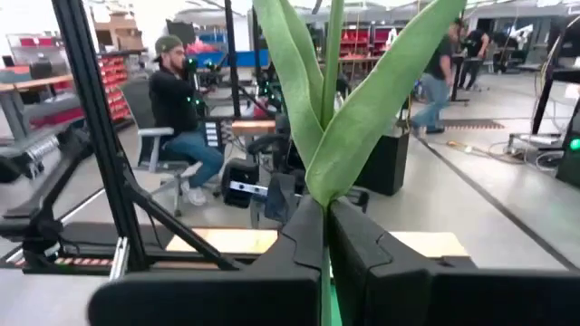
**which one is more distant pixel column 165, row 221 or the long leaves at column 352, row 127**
The farther one is pixel column 165, row 221.

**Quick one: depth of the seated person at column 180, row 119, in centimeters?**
Depth: 237.4 cm.

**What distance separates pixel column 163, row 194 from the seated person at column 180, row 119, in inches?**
Best guess: 35.5 in.

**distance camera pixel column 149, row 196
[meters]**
It's roughly 0.618 m from the lens.

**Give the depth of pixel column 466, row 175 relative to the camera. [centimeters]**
About 304.0 cm from the camera.

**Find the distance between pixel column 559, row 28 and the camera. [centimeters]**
Somewhere near 297.4 cm.

